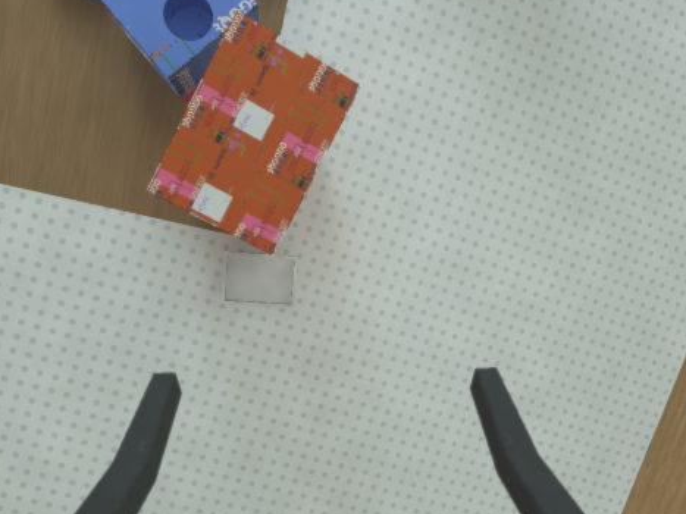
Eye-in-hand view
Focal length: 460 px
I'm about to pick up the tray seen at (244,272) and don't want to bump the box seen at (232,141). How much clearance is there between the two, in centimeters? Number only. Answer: 1.1
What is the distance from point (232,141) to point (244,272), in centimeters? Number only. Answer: 23.1
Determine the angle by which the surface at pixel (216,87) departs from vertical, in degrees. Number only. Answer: 90
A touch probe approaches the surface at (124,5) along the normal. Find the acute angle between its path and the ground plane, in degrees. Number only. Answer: 90
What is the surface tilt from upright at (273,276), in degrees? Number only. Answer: 90
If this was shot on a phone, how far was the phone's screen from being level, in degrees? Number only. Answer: 10
